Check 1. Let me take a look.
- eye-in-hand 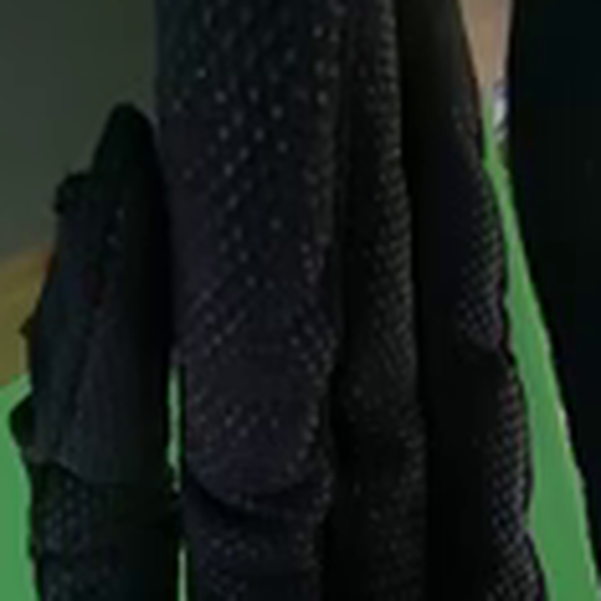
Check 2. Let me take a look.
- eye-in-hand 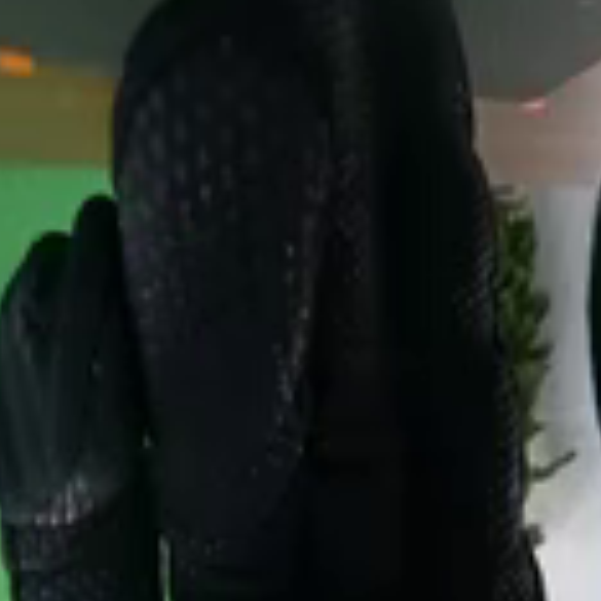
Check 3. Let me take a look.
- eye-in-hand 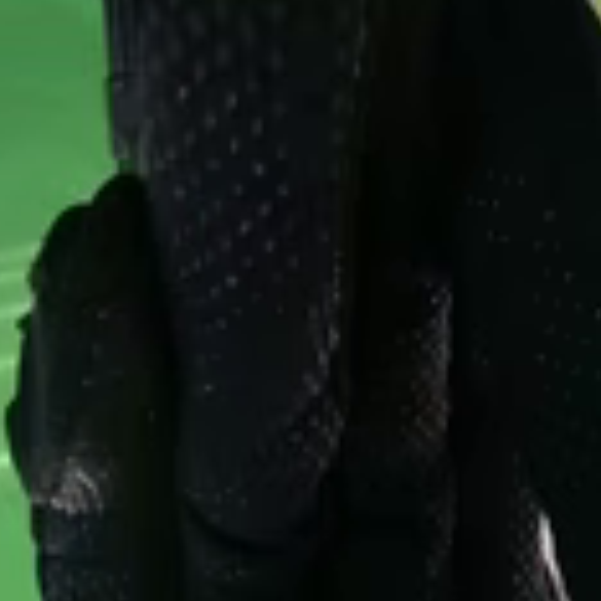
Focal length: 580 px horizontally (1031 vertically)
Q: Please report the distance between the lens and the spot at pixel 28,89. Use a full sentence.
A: Relative to the camera, the spot at pixel 28,89 sits at a depth of 44.1 in.
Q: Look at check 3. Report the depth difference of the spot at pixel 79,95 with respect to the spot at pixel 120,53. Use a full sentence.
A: The depth gap between the spot at pixel 120,53 and the farther spot at pixel 79,95 is 29.8 in.
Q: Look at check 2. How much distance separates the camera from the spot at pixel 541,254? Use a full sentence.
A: The camera depth at the spot at pixel 541,254 is 116.0 in.
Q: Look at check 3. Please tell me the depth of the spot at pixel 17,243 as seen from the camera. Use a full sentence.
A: By my estimate, the spot at pixel 17,243 is 45.2 in from the camera.
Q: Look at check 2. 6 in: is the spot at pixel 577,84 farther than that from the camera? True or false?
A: true
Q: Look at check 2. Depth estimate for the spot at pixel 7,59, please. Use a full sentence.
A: The photo places the spot at pixel 7,59 at a depth of 10.7 in.
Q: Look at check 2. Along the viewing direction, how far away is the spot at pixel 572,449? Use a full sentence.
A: In camera coordinates, the spot at pixel 572,449 has a depth of 110.6 in.
